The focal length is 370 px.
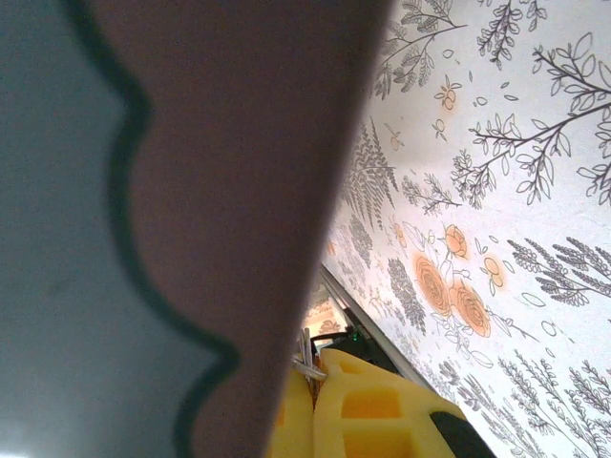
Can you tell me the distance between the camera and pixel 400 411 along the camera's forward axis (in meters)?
0.065

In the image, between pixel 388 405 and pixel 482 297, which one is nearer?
pixel 388 405

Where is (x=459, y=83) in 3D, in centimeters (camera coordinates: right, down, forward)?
(5.6, -5.4, 13.6)

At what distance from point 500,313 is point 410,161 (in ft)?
0.284

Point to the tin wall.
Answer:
(221, 211)

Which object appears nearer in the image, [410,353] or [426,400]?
[426,400]

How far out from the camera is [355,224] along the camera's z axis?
14.37 inches

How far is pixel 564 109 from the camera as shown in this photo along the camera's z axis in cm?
9.8

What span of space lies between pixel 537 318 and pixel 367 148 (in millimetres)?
154

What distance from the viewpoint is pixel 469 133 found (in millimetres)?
142

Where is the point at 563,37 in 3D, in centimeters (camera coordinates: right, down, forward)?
(6.4, -4.8, 9.2)

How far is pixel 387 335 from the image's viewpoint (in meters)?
0.407

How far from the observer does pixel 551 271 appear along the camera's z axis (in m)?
0.125

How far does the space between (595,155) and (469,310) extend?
117 mm

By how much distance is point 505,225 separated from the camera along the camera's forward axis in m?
0.140

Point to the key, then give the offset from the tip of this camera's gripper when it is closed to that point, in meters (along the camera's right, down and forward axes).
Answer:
(305, 358), offset (-0.002, -0.007, -0.010)

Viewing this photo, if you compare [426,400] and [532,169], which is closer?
[426,400]

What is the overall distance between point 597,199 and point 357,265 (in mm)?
329

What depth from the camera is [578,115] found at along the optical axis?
9.5 cm
